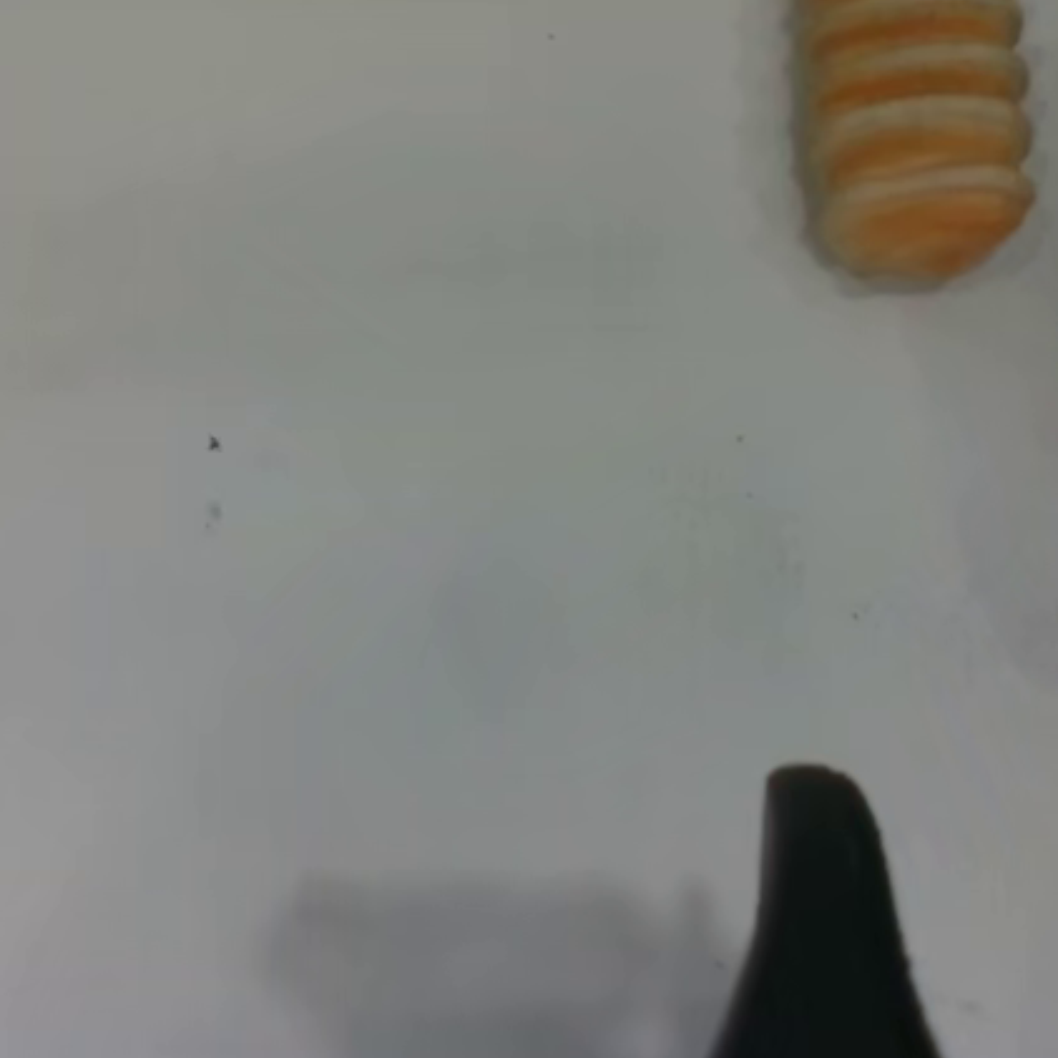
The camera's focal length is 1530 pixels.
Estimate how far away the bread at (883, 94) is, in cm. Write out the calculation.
Physical size ≈ 6.5 cm
Edges: (797, 94), (1026, 94)
Apparent size = 1026 - 797 = 229 px
Depth = focal length · physical size / apparent size = 1530 · 6.5 / 229 = 43.4 cm
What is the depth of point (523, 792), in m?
0.425
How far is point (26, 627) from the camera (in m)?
0.434
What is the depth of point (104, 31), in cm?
47.8
